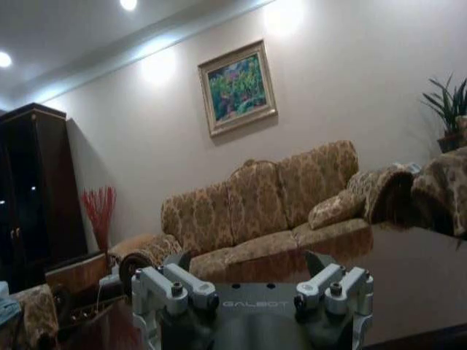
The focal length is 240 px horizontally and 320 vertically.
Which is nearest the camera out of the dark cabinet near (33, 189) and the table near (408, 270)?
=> That's the table.
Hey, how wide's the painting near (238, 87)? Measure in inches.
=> Probably around 31.6 in.
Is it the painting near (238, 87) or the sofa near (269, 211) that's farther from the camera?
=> The painting is the farther one.
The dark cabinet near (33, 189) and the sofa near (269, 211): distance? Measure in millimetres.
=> Straight line: 2630 mm.
